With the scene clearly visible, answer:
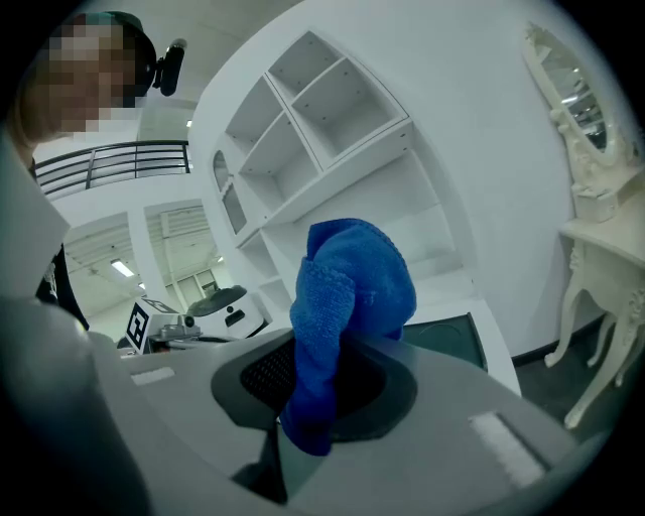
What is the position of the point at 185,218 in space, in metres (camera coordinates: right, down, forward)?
(-2.324, -0.616, 2.088)

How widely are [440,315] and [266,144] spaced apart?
2.989 feet

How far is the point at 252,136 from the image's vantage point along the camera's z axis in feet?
2.538

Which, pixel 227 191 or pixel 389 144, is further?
pixel 227 191

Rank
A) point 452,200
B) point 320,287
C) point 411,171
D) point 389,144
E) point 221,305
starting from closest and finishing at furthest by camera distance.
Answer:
point 320,287, point 452,200, point 389,144, point 411,171, point 221,305

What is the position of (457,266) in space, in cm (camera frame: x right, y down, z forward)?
(53.4, 5.0, 47.8)

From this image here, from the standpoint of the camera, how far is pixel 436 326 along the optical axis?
251mm

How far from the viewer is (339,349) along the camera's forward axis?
81 mm

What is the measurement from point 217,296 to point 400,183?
1354mm

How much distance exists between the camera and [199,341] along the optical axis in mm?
171

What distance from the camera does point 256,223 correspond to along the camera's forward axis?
68.4cm

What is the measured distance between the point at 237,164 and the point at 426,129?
827 mm

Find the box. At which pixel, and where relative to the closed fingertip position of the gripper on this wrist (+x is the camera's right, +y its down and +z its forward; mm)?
(448, 337), offset (243, 101, 104)

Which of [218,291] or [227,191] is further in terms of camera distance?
[218,291]

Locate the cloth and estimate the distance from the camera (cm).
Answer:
[348,292], 8.4 cm

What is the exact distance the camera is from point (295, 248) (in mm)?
821

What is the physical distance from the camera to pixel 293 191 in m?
0.819

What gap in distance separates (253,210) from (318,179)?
1.296ft

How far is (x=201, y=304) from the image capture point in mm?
974
